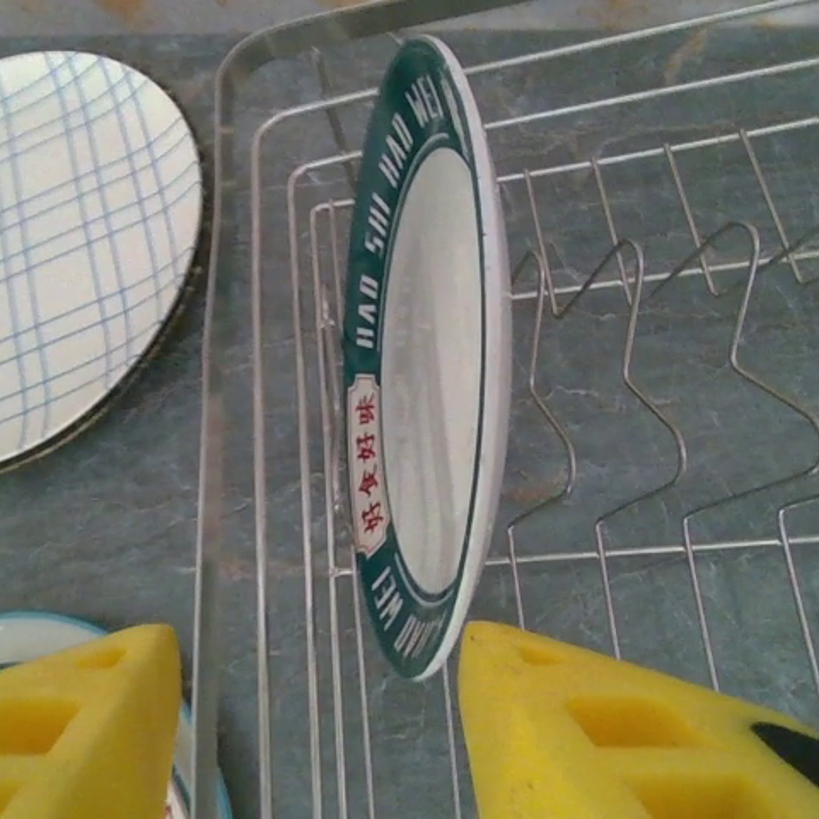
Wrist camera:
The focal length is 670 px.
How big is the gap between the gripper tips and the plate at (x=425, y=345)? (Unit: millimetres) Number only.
134
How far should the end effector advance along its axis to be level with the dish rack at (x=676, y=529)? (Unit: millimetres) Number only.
146
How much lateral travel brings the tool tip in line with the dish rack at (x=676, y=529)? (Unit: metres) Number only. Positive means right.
0.142
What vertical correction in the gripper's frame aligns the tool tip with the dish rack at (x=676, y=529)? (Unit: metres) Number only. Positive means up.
-0.087
